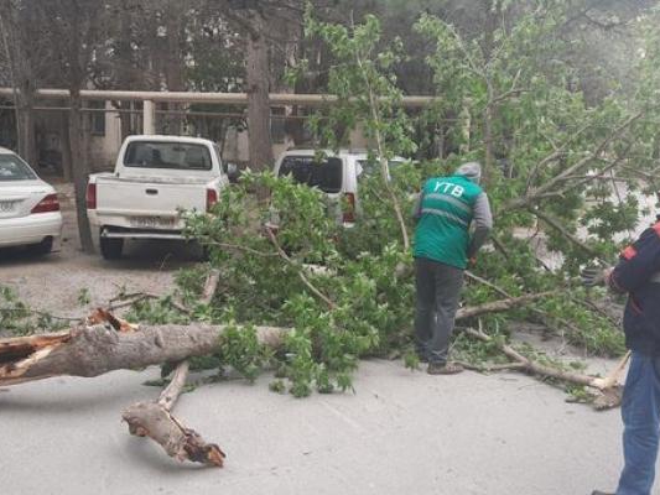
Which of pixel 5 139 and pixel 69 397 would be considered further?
pixel 5 139

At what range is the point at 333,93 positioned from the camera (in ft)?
28.2

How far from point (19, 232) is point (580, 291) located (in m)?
7.03

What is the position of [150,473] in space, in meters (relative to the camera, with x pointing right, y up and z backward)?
(-1.03, -1.30, -4.52)

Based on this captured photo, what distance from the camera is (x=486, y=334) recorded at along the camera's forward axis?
730cm

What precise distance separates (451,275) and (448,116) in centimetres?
337

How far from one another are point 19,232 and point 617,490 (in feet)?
27.6

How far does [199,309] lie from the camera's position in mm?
6930

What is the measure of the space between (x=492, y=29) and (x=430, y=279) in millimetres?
7891

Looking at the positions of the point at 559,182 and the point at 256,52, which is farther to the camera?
the point at 256,52

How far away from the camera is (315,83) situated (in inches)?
774

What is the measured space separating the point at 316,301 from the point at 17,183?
5585 millimetres

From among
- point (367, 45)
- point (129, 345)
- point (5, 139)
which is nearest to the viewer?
point (129, 345)

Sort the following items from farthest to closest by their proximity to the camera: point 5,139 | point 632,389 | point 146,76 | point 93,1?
point 5,139 > point 146,76 > point 93,1 > point 632,389

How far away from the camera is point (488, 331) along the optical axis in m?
7.48

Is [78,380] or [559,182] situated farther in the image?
[559,182]

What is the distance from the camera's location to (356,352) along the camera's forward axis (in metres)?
6.35

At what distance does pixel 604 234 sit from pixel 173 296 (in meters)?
4.67

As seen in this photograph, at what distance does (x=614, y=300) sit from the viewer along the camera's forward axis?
8473 mm

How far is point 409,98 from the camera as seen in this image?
14.2 m

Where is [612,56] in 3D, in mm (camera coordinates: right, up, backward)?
(4961, 3365, -14136)

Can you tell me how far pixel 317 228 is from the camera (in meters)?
7.32

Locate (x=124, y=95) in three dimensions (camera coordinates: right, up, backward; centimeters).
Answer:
(-431, 318, -1652)
